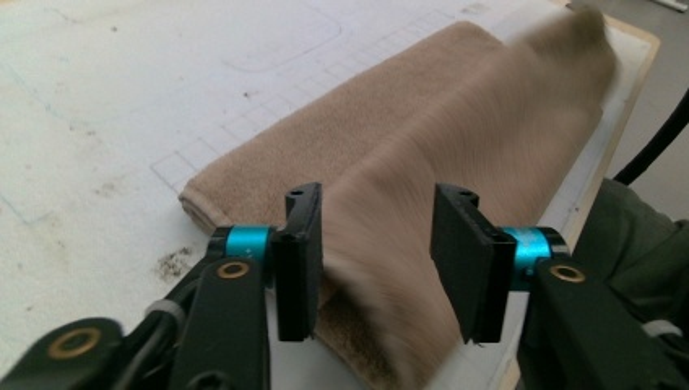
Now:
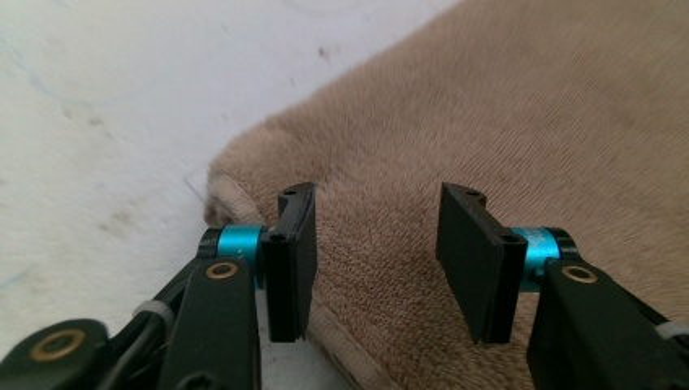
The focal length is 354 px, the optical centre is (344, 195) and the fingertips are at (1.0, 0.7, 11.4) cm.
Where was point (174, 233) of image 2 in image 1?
[142, 195]
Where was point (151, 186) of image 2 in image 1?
[128, 169]
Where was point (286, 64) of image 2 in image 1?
[221, 101]
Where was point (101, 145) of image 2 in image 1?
[95, 147]
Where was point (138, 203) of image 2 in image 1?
[120, 179]
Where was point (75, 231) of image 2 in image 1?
[79, 194]
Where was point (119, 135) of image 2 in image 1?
[107, 141]
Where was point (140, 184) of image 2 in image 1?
[121, 168]
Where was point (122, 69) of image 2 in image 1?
[109, 102]
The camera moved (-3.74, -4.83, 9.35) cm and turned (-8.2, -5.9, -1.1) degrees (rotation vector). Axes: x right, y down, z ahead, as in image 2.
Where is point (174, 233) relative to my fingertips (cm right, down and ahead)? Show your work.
Same point in image 1: (142, 195)
Lens distortion: small
With the camera's turn undone = (142, 195) rotated by (8.2, 5.9, 1.1) degrees = (186, 142)
Shift in y = 142 - 233 = -91 px
Pixels from centre = 142 - 195 = -53 px
Depth = (focal length · move down - pixels from centre · move ahead) / shift = (354 · (-4.83) - (-53) · 9.35) / (-91) = (-1709.82 - (-495.55)) / (-91) = -1214.27 / (-91) = 13.3 cm
Right of the camera = (x - centre x) · depth / focal length = (174 - 344) · 13.3 / 354 = -6.4 cm
Down from the camera = (y - centre y) · depth / focal length = (233 - 195) · 13.3 / 354 = 1.4 cm
Offset = (right, down, depth) - fingertips = (-6.4, 1.4, 13.3) - (1.0, 0.7, 11.4) = (-7.4, 0.7, 1.9) cm
Between the fingers? no
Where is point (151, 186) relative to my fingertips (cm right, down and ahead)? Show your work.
Same point in image 1: (128, 169)
Lens distortion: small
With the camera's turn undone = (128, 169) rotated by (8.2, 5.9, 1.1) degrees = (172, 116)
Shift in y = 116 - 186 = -70 px
Pixels from centre = 116 - 195 = -79 px
Depth = (focal length · move down - pixels from centre · move ahead) / shift = (354 · (-4.83) - (-79) · 9.35) / (-70) = (-1709.82 - (-738.65)) / (-70) = -971.17 / (-70) = 13.9 cm
Right of the camera = (x - centre x) · depth / focal length = (151 - 344) · 13.9 / 354 = -7.6 cm
Down from the camera = (y - centre y) · depth / focal length = (186 - 195) · 13.9 / 354 = -0.4 cm
Offset = (right, down, depth) - fingertips = (-7.6, -0.4, 13.9) - (1.0, 0.7, 11.4) = (-8.6, -1.1, 2.5) cm
Between the fingers? no
